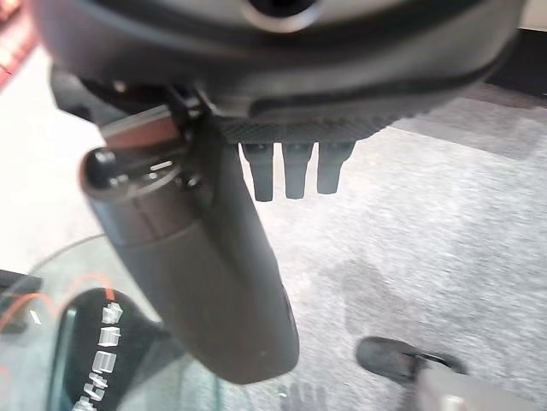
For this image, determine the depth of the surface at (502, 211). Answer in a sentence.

The surface at (502, 211) sits about 53.6 cm away.

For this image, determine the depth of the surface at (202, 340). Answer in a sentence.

The surface at (202, 340) sits about 8.2 cm away.

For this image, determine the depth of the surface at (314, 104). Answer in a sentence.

The surface at (314, 104) sits about 5.4 cm away.

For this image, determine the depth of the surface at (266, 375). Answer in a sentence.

The surface at (266, 375) sits about 9.6 cm away.

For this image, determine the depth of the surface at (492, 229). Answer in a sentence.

The surface at (492, 229) sits about 53.1 cm away.

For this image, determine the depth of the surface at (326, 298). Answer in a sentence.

The surface at (326, 298) sits about 58.5 cm away.

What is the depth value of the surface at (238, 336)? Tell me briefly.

8.3 cm from the camera.

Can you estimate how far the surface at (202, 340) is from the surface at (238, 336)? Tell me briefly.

roughly 1.1 cm

